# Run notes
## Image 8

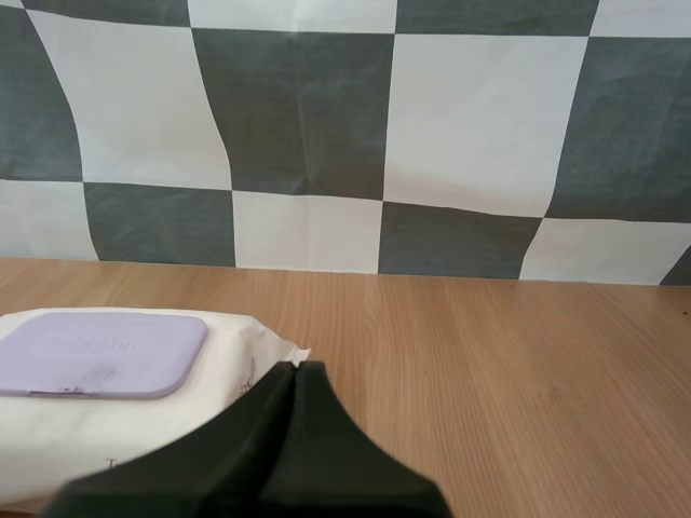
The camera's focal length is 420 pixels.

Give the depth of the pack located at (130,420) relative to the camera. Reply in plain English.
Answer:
Approximately 20 centimeters.
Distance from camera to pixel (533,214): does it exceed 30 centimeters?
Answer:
yes
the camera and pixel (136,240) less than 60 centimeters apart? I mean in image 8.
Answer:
yes
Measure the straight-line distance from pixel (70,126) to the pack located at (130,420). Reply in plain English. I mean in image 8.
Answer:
Close to 34 centimeters.
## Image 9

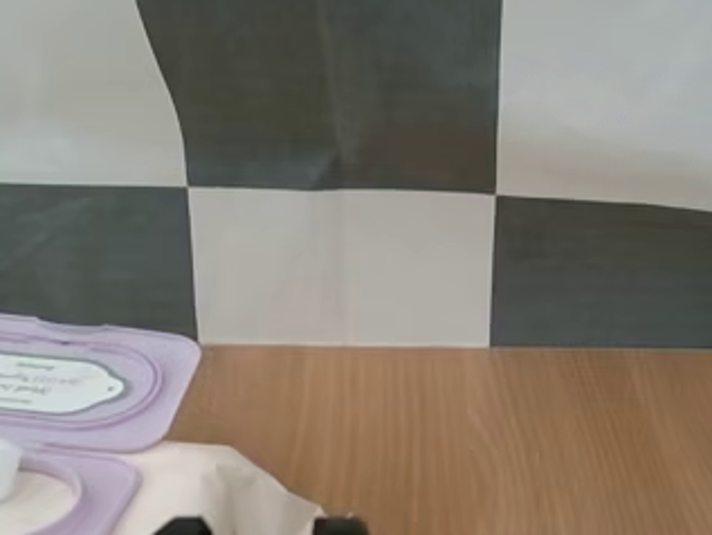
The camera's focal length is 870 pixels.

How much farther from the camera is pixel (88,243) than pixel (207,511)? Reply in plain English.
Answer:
I'd say 22 centimeters.
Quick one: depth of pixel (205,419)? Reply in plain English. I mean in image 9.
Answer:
It's 41 centimeters away.
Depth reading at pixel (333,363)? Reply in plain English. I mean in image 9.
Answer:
About 46 centimeters.
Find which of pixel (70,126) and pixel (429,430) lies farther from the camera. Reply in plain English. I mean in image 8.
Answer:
Looks like pixel (70,126).
